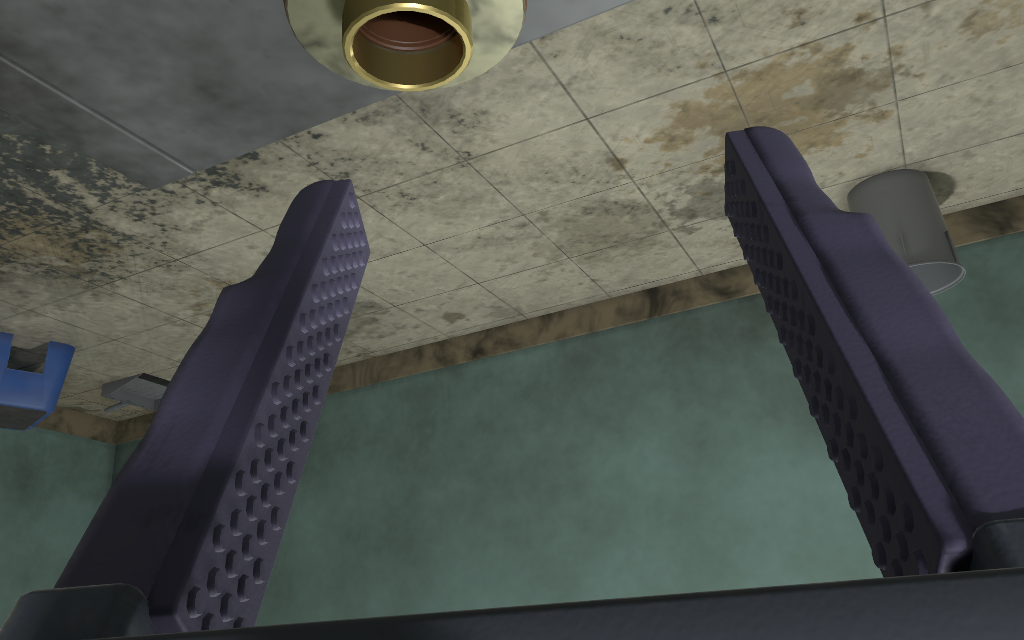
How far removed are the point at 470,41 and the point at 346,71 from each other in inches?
1.38

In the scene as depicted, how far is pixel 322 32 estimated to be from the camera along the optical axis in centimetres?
18.2

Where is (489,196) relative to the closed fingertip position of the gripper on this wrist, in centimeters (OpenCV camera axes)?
(-6.1, -28.0, 193.3)

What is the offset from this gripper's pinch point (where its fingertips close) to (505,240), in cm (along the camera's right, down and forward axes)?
(-2.3, -19.2, 215.4)

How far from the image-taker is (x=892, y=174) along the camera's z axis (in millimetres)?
2101

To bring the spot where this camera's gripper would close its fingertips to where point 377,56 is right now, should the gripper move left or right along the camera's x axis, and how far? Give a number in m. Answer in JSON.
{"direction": "left", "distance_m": 0.035}

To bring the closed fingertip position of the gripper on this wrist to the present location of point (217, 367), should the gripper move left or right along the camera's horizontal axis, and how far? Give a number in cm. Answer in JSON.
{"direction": "left", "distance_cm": 4.5}

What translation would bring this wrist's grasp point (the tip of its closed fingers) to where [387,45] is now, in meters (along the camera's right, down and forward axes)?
(-0.033, -0.037, 0.023)

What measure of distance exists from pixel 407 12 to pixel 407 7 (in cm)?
3.2

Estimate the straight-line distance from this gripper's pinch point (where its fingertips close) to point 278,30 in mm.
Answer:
128

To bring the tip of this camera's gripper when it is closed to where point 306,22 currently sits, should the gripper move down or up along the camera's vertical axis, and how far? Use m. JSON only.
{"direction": "up", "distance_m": 0.038}

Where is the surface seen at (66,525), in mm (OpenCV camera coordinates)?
(-1733, 799, 3308)

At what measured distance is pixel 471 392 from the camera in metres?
2.871

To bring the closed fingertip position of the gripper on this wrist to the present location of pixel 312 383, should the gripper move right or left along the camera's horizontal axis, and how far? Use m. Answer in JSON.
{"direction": "left", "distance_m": 0.036}

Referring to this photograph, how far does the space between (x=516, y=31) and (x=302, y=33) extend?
0.046 m

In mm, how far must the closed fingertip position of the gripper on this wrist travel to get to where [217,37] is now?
140

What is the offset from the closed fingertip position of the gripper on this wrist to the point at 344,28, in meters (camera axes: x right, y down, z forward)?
(-0.039, -0.034, 0.005)

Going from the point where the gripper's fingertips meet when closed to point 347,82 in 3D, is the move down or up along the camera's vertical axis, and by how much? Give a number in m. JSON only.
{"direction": "up", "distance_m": 0.052}

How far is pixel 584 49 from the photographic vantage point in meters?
1.619

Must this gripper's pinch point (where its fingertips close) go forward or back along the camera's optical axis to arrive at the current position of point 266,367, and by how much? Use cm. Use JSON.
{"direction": "back", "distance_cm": 5.2}
